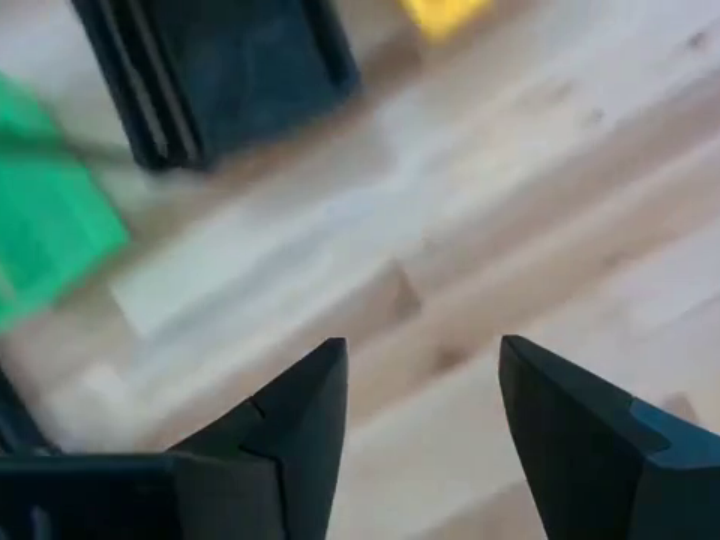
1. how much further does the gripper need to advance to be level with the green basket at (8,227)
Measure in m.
about 0.241m
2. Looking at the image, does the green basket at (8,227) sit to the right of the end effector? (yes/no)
no
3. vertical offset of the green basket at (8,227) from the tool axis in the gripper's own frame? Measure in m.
down by 0.031m
